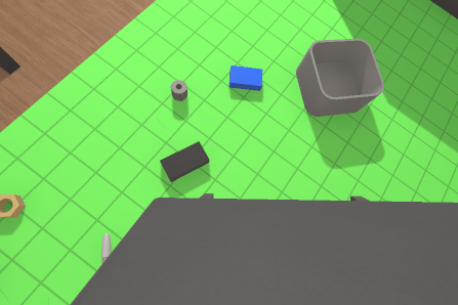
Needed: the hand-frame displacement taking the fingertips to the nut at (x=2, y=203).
left 12.0 inches, down 3.2 inches, forward 7.5 inches
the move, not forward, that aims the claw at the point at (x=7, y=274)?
left 11.3 inches, down 6.2 inches
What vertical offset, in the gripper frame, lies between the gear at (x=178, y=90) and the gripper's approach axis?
up 1.9 inches
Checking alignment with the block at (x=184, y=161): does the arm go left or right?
left
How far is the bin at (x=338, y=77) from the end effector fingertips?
around 15.5 inches
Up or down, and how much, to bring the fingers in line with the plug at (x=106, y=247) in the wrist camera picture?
down 5.3 inches
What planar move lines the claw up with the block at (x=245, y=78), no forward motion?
left 0.6 inches, up 2.6 inches
